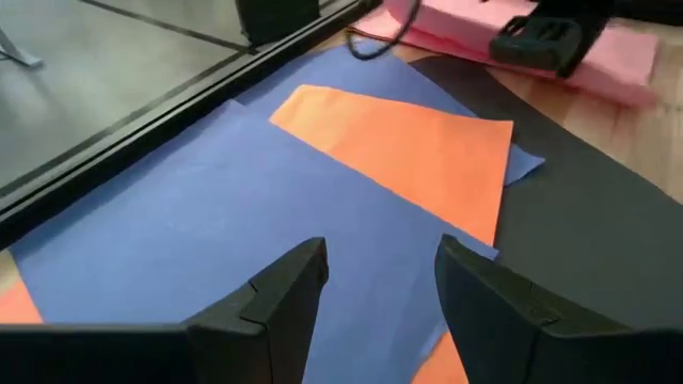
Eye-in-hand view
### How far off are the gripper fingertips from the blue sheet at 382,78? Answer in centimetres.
34.5 cm

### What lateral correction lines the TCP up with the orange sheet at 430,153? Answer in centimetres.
6.9 cm right

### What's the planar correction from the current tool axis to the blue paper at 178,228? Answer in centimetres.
14.3 cm left / 6.4 cm down

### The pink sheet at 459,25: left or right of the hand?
Right

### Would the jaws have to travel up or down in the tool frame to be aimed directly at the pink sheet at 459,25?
Up

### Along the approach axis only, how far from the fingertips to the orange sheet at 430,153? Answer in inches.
8.6 in

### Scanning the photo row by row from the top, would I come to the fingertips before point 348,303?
Yes

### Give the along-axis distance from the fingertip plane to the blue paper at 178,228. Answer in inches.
6.0 in

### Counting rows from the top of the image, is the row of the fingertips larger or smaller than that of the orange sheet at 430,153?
Larger

